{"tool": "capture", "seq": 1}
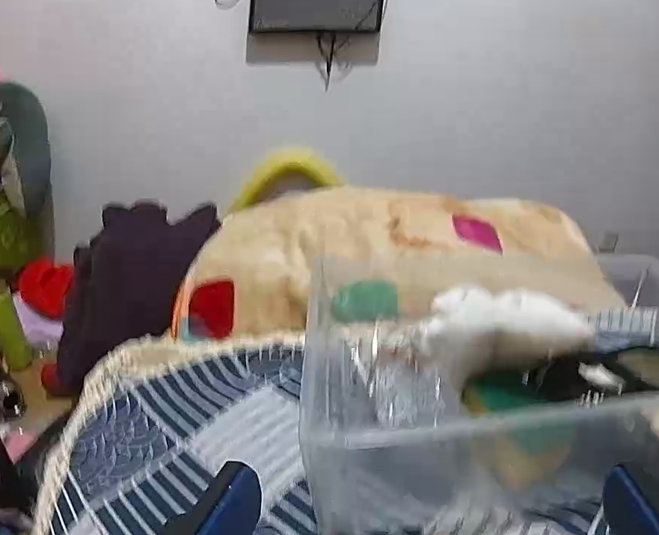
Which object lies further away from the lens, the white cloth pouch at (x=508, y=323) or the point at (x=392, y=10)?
the point at (x=392, y=10)

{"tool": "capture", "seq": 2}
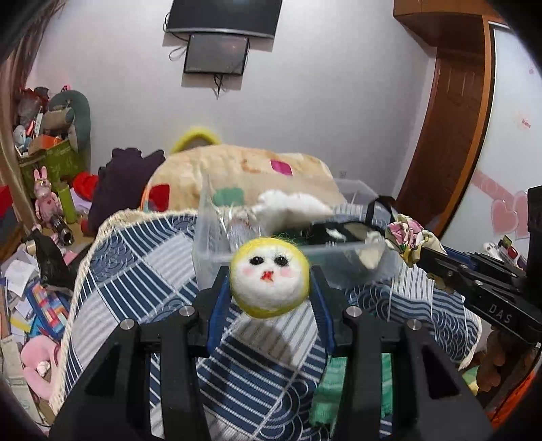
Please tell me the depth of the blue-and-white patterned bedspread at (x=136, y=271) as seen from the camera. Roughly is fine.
approximately 0.2 meters

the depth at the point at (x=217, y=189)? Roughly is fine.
approximately 0.3 meters

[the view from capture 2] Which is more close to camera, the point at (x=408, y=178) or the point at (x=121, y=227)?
the point at (x=121, y=227)

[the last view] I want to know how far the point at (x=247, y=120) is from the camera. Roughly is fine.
approximately 1.4 meters

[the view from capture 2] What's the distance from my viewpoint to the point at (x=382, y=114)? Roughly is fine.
approximately 1.6 meters

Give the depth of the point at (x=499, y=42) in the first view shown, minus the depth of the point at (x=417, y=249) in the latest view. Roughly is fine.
1.2 meters

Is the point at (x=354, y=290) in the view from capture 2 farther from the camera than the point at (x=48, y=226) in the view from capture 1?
no

